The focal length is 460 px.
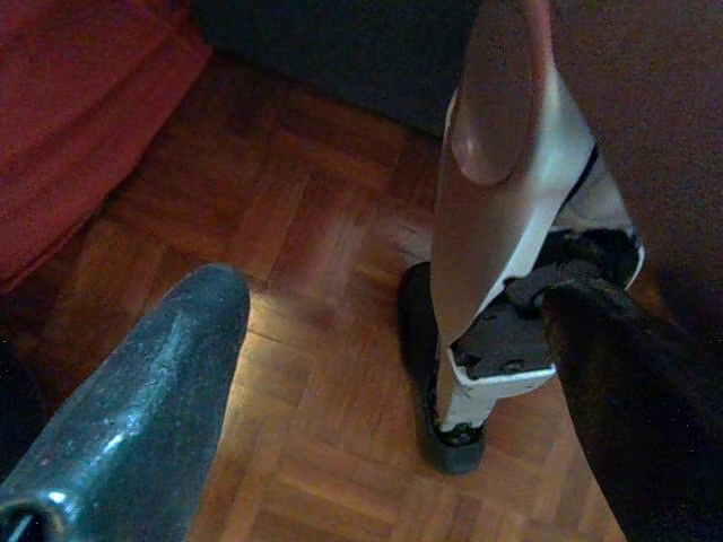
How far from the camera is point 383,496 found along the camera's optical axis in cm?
46.6

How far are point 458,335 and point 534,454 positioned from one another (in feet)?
1.15

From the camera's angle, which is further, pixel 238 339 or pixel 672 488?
pixel 238 339

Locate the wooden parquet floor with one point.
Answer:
[294, 226]

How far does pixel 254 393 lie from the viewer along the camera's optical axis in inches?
18.49

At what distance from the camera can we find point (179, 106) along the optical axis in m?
0.46

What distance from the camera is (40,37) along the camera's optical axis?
28.8 centimetres

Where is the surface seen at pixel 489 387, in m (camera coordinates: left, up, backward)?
(-0.073, -0.068, -0.259)

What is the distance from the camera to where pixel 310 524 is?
1.499 feet

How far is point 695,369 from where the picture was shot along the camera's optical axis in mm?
64

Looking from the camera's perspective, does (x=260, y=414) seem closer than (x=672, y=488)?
No

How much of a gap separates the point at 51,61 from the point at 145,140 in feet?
0.41

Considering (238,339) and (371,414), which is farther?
(371,414)

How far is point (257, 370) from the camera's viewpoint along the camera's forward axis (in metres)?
0.47

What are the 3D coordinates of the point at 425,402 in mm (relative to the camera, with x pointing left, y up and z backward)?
(-61, -131, -445)

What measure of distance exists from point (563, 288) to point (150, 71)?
1.336 ft

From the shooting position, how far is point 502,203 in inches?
6.11

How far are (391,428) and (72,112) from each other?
401 mm
